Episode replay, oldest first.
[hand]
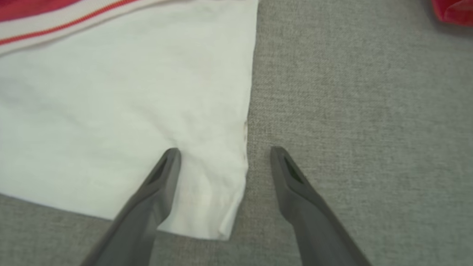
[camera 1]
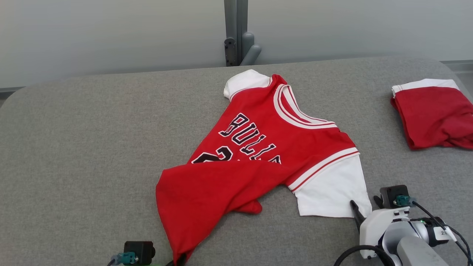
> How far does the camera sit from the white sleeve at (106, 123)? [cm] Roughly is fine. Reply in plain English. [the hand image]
The camera sees the white sleeve at (106, 123) at a depth of 10 centimetres.
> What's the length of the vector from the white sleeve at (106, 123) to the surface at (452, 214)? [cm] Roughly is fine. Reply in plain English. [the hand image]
The straight-line distance between the white sleeve at (106, 123) and the surface at (452, 214) is 16 centimetres.
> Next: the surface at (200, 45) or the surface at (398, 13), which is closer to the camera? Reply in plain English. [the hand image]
Between the surface at (200, 45) and the surface at (398, 13), the lens is nearest to the surface at (200, 45).
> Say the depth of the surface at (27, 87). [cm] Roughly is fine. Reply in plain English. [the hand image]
The surface at (27, 87) is at a depth of 9 centimetres.
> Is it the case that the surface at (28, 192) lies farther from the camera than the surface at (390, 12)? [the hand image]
No
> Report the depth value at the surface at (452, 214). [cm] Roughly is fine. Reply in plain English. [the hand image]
The distance from the camera to the surface at (452, 214) is 10 centimetres.
